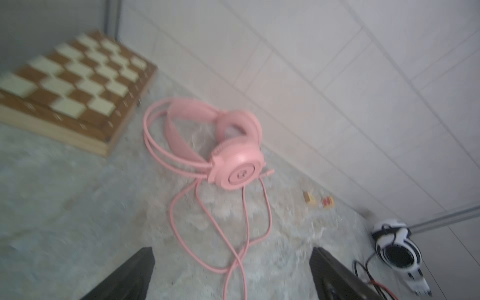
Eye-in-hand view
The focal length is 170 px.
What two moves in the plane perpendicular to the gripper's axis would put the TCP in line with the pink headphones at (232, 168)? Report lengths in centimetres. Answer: 0.4 to the right / 4.5 down
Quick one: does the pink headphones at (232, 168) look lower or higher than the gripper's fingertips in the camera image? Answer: higher
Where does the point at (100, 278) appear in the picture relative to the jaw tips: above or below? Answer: below
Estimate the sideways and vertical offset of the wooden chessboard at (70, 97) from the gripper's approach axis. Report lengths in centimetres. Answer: 21.7 to the left / 5.7 up
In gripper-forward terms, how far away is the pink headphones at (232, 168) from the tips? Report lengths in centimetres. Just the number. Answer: 17.4
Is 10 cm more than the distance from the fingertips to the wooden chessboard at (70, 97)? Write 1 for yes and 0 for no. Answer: 0
